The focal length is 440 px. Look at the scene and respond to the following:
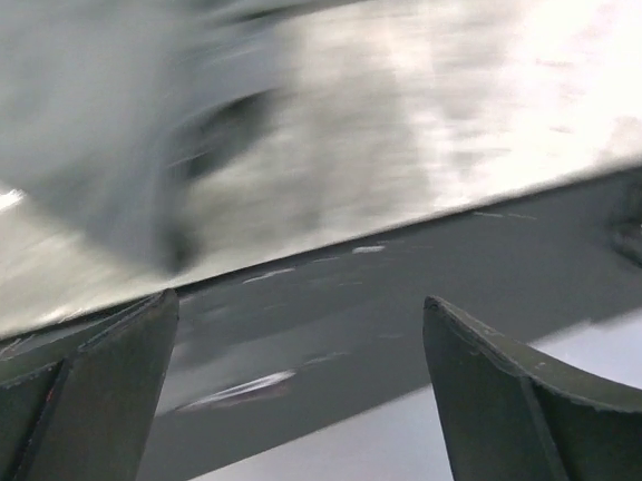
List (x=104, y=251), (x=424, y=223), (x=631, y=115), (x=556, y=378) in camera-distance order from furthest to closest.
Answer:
1. (x=631, y=115)
2. (x=424, y=223)
3. (x=104, y=251)
4. (x=556, y=378)

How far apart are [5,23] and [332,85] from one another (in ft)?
0.426

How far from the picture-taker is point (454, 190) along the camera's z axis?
0.816 feet

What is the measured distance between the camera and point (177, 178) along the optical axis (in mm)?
197

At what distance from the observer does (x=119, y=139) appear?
0.184 m

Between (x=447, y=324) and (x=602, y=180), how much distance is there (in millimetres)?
227

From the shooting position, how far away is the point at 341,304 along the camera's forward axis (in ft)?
0.815

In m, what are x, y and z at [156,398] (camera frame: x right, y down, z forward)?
(-0.050, 0.048, 0.129)

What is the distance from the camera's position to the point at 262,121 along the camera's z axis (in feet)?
0.659

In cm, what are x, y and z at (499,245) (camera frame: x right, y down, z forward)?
(11.1, 0.3, 27.1)

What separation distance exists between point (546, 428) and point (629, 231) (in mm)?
299

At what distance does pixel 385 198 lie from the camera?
0.236 meters

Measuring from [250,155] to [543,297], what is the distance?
8.85 inches

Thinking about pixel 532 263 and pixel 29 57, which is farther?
pixel 532 263

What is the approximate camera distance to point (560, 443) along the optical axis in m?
0.065

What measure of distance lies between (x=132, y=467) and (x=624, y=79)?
1.027 ft

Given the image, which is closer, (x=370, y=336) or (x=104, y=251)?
(x=104, y=251)

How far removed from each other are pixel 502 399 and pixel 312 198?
6.01 inches

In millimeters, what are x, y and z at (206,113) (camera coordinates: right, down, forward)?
(-50, -56, 192)

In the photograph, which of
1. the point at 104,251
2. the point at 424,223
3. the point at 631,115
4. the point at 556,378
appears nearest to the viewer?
the point at 556,378

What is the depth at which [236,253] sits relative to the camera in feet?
0.721

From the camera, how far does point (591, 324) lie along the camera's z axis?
329mm

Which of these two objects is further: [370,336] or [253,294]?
[370,336]
